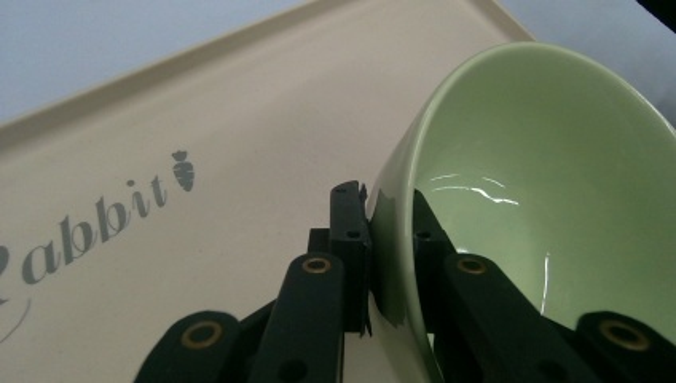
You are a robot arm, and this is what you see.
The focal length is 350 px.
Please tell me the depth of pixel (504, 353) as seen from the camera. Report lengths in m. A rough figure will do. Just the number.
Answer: 0.05
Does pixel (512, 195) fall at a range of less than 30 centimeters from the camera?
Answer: Yes
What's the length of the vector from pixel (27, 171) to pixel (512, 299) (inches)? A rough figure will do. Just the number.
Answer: 7
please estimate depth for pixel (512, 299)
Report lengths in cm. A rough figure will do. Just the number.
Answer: 6
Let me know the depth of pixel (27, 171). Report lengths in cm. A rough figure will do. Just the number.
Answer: 13
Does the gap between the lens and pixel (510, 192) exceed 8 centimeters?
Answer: Yes
